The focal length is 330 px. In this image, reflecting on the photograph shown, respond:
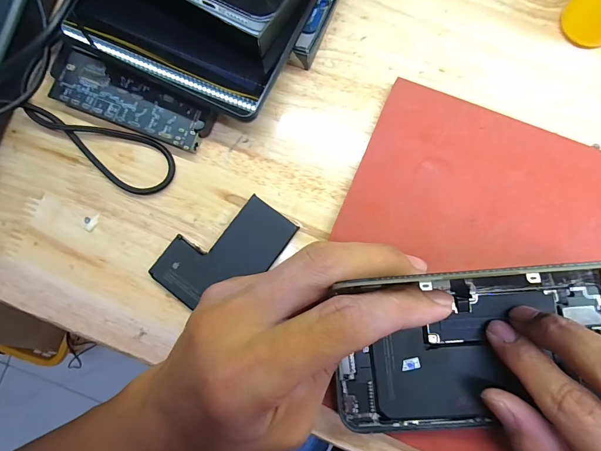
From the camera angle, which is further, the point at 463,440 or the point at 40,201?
the point at 40,201

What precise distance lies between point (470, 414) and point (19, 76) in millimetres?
322

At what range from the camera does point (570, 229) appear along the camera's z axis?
0.614ft

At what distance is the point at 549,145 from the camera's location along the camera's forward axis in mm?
192

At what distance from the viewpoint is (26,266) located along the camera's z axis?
8.23 inches

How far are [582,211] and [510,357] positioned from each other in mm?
99

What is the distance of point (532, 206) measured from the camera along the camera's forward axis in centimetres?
19.0

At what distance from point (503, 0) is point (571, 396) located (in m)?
0.226

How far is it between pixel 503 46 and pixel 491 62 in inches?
0.52

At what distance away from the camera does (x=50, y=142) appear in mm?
214

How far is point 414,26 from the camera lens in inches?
8.36

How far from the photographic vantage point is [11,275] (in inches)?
8.24

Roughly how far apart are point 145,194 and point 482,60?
22.8 cm

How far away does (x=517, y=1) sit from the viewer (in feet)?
0.691

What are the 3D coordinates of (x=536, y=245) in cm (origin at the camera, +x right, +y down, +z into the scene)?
(13.2, 1.1, 18.6)

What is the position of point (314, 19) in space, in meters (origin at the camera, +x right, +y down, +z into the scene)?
(0.009, -0.129, 0.208)

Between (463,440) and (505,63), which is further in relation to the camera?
(505,63)

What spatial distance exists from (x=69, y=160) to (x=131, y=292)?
9.4cm

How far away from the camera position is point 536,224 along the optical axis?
0.188 m

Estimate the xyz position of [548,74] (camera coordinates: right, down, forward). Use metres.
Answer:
(0.155, -0.094, 0.207)

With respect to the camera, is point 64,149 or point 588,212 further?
point 64,149
